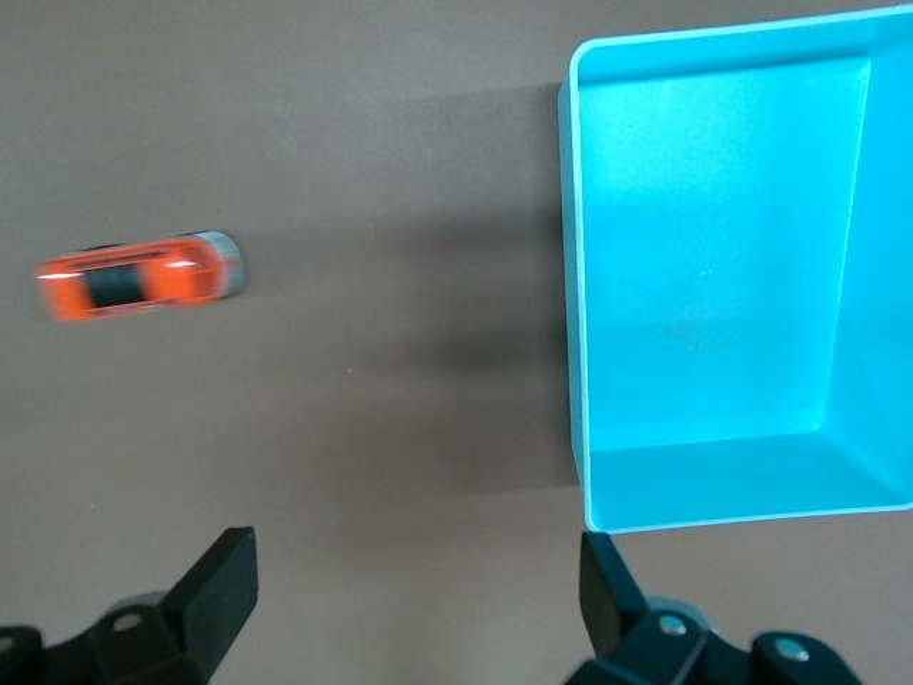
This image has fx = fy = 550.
Does the end effector have to travel left to line up with the blue box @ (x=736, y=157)?
(a) Yes
(b) No
-> (b) No
by how far is the blue box above or below the gripper axis in the wrist cam image
(a) down: 0.17 m
(b) up: 0.17 m
-> (b) up: 0.17 m
Along the approach direction, how far is the blue box past the fingertips?
(a) 0.57 m
(b) 0.84 m
(c) 0.26 m
(d) 0.39 m
-> (c) 0.26 m
